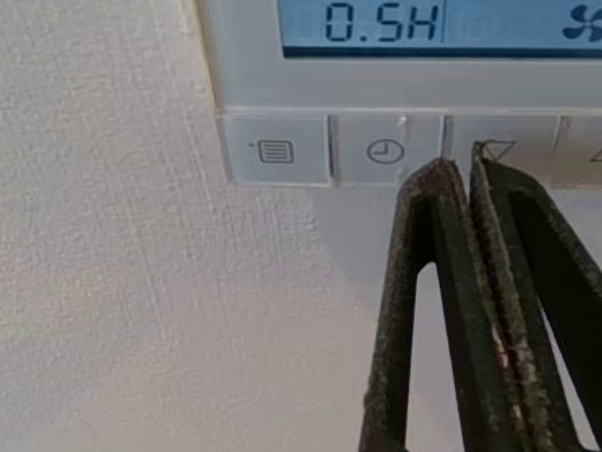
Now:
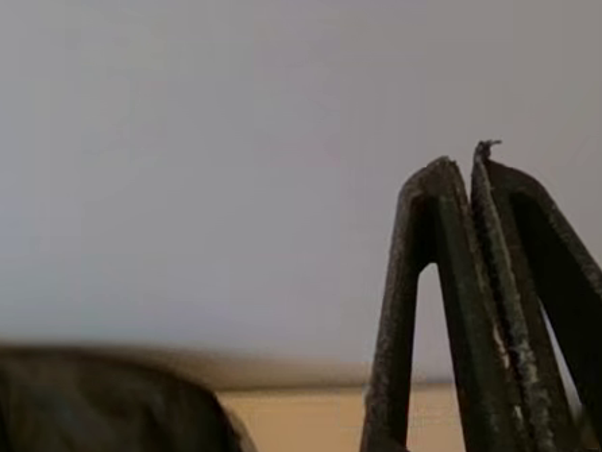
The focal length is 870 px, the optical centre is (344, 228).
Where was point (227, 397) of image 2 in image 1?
out of view
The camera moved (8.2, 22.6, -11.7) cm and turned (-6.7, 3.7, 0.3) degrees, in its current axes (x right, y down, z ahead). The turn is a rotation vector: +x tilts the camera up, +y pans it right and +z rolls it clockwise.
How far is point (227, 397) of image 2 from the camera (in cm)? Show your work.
Same point in image 1: out of view, so can't triangulate
Estimated depth ~ 88.7 cm
